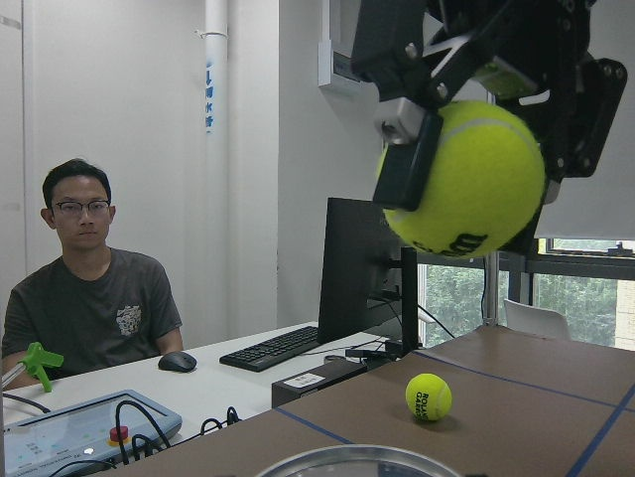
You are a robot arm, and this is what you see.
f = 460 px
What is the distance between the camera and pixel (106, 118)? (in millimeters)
approx. 2251 mm
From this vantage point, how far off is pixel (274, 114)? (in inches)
approx. 91.4 in
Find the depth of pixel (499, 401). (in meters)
approx. 0.767 m
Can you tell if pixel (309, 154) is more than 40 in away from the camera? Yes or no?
yes
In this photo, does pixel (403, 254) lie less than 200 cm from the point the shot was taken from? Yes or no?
yes
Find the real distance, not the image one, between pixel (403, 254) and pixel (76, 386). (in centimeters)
approx. 84.7 cm
